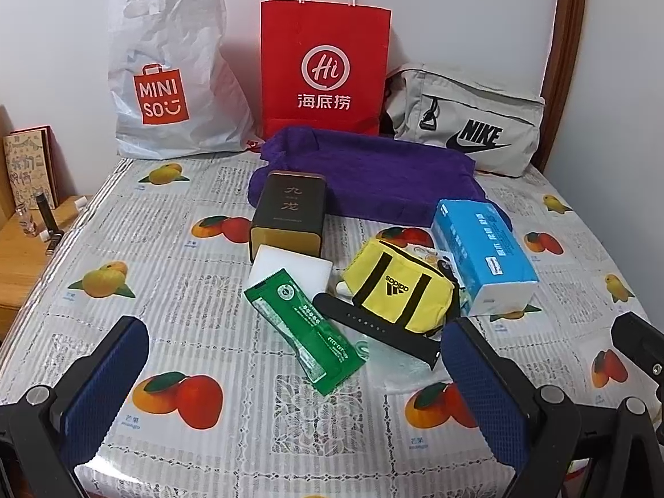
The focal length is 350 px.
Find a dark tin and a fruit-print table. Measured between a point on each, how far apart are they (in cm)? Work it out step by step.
Dark tin: pixel (290, 217), depth ≈ 38.7 cm
Fruit-print table: pixel (199, 280), depth ≈ 38.8 cm
Difference in the image plane ≈ 12.7 cm
Depth difference = 38.8 - 38.7 = 0.1 cm
Distance = √(difference in the image plane² + depth difference²) = √(12.7² + 0.1²) = 12.7 cm
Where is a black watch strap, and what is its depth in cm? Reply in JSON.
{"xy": [376, 328], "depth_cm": 31.2}
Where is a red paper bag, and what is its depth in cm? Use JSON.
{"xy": [323, 69], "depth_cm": 57.9}
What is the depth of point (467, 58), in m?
0.677
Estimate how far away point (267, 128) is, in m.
0.654
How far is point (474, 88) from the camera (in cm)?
58.1
